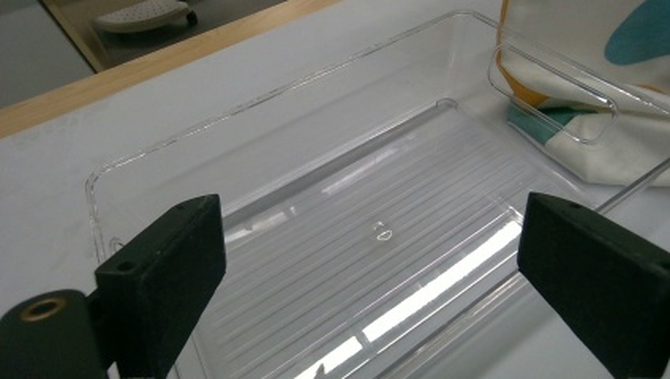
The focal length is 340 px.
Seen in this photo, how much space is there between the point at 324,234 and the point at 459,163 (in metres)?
0.11

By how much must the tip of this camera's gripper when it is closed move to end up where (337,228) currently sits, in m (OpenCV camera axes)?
(-0.008, 0.018, 0.115)

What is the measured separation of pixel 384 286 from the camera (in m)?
0.20

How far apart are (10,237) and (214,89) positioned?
20.0 centimetres

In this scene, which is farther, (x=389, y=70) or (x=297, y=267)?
(x=389, y=70)

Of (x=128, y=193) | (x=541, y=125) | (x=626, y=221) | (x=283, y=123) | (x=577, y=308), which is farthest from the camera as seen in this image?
(x=283, y=123)

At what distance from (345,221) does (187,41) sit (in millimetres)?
350

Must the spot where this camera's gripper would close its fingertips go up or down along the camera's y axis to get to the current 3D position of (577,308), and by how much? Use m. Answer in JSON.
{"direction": "down", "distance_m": 0.019}

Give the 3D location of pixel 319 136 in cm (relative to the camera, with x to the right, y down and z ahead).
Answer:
(-1.3, -4.4, 28.3)

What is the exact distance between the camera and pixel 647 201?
0.22 m

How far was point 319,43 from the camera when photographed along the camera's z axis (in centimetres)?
37.0

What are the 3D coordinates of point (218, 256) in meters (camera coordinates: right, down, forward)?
(-0.031, 0.018, 0.092)

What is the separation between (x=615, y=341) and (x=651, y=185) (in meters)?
0.21

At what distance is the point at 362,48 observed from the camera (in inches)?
14.01

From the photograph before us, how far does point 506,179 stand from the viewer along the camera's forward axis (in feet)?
0.78

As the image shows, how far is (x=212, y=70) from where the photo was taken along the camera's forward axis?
358mm

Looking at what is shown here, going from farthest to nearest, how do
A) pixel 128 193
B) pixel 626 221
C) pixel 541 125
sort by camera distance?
pixel 541 125
pixel 626 221
pixel 128 193

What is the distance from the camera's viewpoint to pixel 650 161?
0.704 ft

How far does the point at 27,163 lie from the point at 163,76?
145 mm

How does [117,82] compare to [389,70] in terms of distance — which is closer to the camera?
[389,70]

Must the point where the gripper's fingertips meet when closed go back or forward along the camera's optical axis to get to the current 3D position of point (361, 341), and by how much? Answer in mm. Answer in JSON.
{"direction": "forward", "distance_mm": 71}

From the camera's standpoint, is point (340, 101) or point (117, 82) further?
point (117, 82)

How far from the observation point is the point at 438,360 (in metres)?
0.18

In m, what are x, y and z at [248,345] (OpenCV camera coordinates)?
(-0.048, 0.086, 0.190)

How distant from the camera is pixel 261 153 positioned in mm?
277

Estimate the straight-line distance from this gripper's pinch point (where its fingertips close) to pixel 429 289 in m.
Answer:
0.11

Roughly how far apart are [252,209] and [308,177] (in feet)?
0.15
